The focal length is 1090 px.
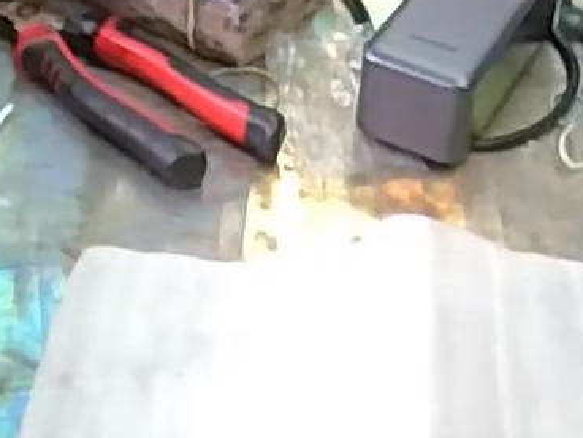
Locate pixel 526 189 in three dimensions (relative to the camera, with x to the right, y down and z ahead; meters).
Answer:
(0.107, -0.013, 0.518)

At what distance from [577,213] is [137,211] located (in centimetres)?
19.8

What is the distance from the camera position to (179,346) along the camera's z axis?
439mm

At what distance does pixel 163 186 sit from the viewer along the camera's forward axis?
19.93 inches

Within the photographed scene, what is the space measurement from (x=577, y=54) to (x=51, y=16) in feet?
0.897

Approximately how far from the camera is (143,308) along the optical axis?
0.454m

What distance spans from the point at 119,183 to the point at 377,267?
133mm

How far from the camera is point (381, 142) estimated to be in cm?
52.4

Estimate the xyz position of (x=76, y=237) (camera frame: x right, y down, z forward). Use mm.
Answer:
(-96, 8, 483)

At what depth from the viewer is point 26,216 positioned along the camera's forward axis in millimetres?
489

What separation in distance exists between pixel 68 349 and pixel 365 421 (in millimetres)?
122

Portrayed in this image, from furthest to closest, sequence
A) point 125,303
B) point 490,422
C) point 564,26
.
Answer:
point 564,26, point 125,303, point 490,422

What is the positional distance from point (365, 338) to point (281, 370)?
35mm

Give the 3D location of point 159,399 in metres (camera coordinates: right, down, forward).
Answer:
(-0.051, 0.070, 0.422)

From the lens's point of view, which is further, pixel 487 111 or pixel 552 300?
pixel 487 111

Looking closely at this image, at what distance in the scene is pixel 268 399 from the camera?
42.0 centimetres

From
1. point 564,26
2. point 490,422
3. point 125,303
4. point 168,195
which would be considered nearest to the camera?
point 490,422

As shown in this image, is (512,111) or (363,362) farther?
(512,111)

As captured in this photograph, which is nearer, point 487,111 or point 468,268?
point 468,268

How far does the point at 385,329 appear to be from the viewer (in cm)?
43.0

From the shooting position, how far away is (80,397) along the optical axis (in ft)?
1.382

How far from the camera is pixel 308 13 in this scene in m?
0.594

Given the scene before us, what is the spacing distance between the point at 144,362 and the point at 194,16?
0.202 metres
